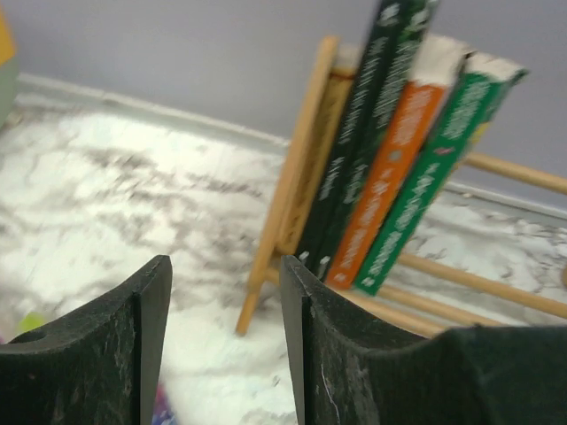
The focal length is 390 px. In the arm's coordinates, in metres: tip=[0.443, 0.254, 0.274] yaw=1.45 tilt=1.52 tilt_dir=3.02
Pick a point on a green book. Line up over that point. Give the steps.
Green book: at (490, 74)
Spot straight below the gripper: (215, 400)
Error right in the image ≈ 0.162 m
Error up in the image ≈ 0.134 m
Image right, in the arm's axes = (cos(yaw), sin(yaw)) = (cos(1.45), sin(1.45)) = (0.121, 0.993)
Image up, in the arm's axes = (-sin(yaw), cos(yaw)) = (-0.993, 0.121)
Move = error right × image right + error up × image up = 0.162 × (0.121, 0.993) + 0.134 × (-0.993, 0.121) = (-0.113, 0.177) m
Goal = tip + move = (0.443, 0.254) + (-0.113, 0.177) = (0.330, 0.431) m
Distance to move = √((-0.113)² + 0.177²) = 0.210 m
Lined up already (within 0.02 m)? 0.210 ≥ 0.02, so no
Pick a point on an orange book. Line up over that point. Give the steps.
Orange book: at (443, 52)
Spot straight below the gripper: (215, 400)
Error right in the image ≈ 0.158 m
Error up in the image ≈ 0.188 m
Image right, in the arm's axes = (cos(yaw), sin(yaw)) = (cos(1.45), sin(1.45)) = (0.121, 0.993)
Image up, in the arm's axes = (-sin(yaw), cos(yaw)) = (-0.993, 0.121)
Move = error right × image right + error up × image up = 0.158 × (0.121, 0.993) + 0.188 × (-0.993, 0.121) = (-0.168, 0.180) m
Goal = tip + move = (0.443, 0.254) + (-0.168, 0.180) = (0.275, 0.434) m
Distance to move = √((-0.168)² + 0.180²) = 0.246 m
Lined up already (within 0.02 m)? 0.246 ≥ 0.02, so no
